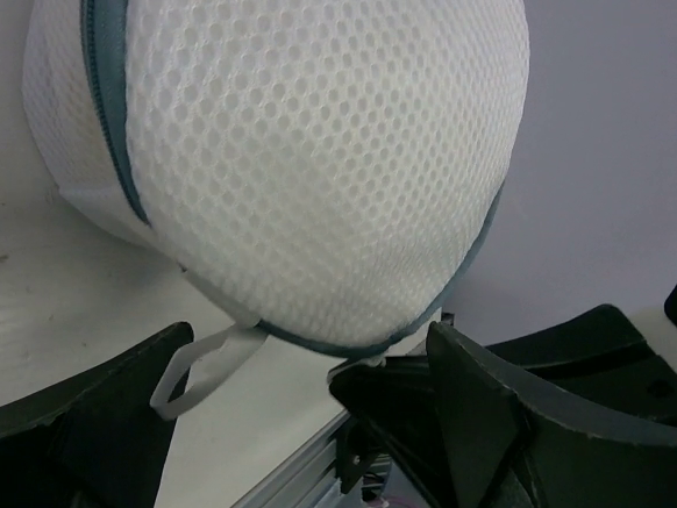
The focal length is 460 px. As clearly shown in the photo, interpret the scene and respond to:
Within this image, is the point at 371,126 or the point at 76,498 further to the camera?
the point at 371,126

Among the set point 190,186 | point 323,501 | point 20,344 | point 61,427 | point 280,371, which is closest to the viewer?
point 61,427

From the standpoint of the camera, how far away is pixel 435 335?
0.144 m

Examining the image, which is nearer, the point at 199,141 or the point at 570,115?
the point at 199,141

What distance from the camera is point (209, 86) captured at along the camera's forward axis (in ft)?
0.311

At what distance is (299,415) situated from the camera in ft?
1.226

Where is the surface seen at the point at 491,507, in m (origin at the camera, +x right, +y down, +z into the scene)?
(0.033, 0.055, 0.097)

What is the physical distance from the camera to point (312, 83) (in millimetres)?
106

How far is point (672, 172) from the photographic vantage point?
603mm

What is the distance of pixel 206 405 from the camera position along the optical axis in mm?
275

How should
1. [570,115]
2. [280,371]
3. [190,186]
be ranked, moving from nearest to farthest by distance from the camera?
[190,186], [280,371], [570,115]

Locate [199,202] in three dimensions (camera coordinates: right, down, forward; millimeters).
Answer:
(-31, -11, 102)

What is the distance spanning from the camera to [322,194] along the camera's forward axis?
0.116 meters

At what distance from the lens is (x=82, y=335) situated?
0.657 ft

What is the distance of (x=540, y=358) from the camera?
6.79 inches

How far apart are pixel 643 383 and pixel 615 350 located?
1.5 centimetres

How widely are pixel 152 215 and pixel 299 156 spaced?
0.036 m

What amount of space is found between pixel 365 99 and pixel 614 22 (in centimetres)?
67.8

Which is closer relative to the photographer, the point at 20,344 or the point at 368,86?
the point at 368,86

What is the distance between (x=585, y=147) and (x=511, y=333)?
0.996ft

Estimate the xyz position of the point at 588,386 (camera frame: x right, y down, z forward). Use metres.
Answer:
(0.090, 0.048, 0.163)
